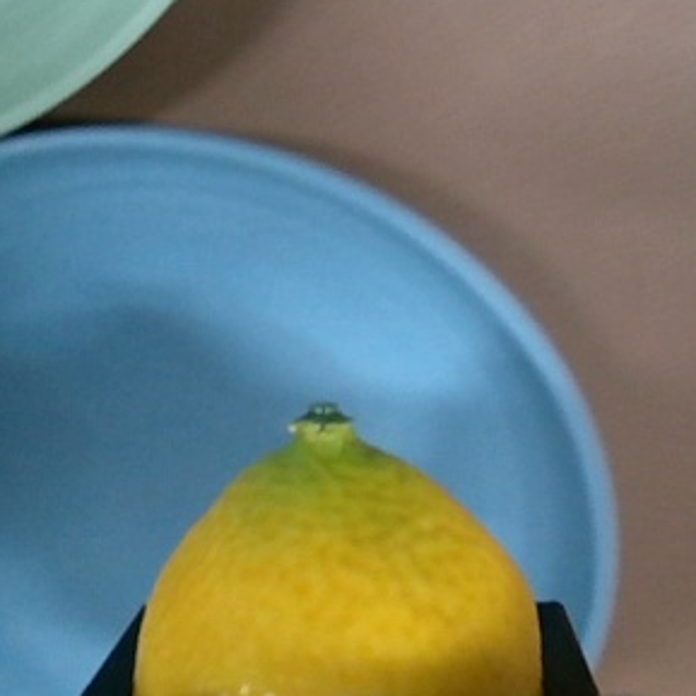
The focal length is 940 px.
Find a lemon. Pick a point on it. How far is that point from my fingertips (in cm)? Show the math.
Where the fingertips would meet: pixel (354, 636), depth ≈ 16.4 cm
Lemon: pixel (338, 692), depth ≈ 10.7 cm
Forward = object depth − fingertip depth = 10.7 − 16.4 = -5.7 cm
Right of the fingertips ≈ 0.2 cm
Down from the fingertips ≈ -1.4 cm
Distance = √(forward² + right² + down²) = √((-5.7)² + 0.2² + (-1.4)²) = 5.9 cm
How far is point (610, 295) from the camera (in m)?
0.207
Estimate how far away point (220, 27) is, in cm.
18.7
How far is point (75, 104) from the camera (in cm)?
19.0
